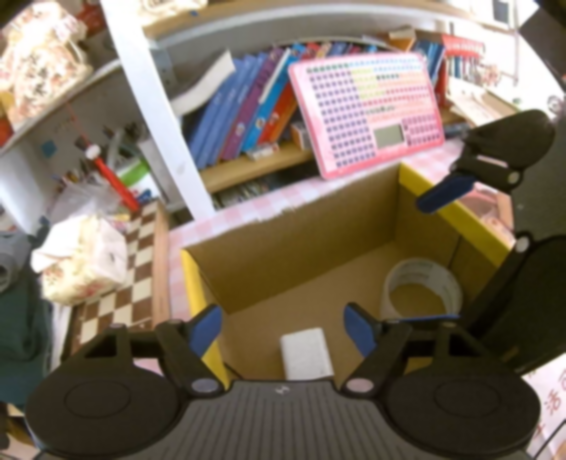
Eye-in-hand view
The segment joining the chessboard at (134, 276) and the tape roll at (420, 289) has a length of 14.1 inches.
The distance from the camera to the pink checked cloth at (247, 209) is 17.3 inches.
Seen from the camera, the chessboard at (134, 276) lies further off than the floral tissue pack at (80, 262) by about 2.1 inches.
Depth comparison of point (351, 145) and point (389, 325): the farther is point (351, 145).
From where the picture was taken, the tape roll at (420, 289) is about 10.7 inches away.
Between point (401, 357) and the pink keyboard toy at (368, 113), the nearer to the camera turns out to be point (401, 357).
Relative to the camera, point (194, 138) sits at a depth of 17.4 inches.
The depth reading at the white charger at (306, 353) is 9.0 inches.
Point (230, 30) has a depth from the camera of 18.0 inches.
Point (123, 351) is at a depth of 2.7 inches.
